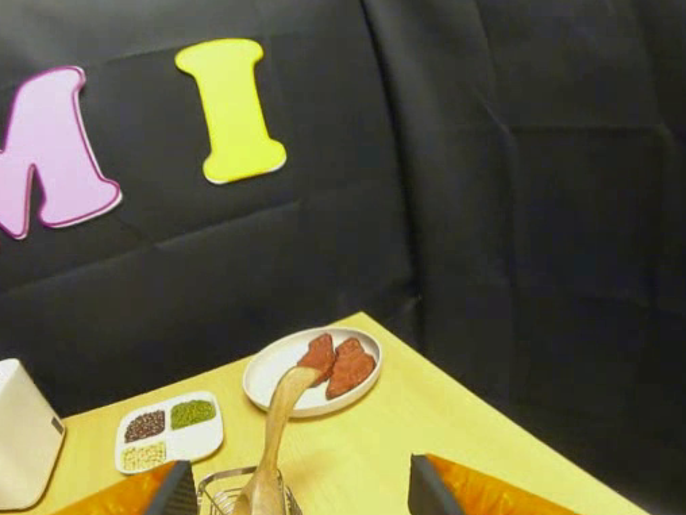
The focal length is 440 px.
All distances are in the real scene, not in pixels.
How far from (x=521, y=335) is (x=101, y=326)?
880 mm

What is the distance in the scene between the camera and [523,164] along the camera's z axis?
0.79 m

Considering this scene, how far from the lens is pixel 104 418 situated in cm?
58.0

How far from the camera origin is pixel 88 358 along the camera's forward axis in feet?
2.23

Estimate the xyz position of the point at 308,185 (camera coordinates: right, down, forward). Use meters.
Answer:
(-0.069, -0.169, 0.885)

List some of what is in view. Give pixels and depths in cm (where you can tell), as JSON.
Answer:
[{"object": "wooden spoon", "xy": [273, 448], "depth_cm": 31.7}, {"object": "plate", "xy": [269, 376]}]

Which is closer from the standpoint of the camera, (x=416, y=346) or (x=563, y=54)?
(x=563, y=54)

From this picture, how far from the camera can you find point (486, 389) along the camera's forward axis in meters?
1.03

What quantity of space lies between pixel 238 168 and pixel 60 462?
2.190 ft

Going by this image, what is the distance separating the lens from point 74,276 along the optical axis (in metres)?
0.65

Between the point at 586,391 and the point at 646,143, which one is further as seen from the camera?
the point at 586,391

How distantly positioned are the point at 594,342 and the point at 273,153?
0.79 metres

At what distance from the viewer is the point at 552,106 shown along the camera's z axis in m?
0.70

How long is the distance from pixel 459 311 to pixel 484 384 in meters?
0.23

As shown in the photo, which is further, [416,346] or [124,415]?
[416,346]

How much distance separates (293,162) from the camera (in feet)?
2.82

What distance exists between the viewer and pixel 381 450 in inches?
17.50

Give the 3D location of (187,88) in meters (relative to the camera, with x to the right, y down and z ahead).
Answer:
(-0.284, -0.365, 0.720)
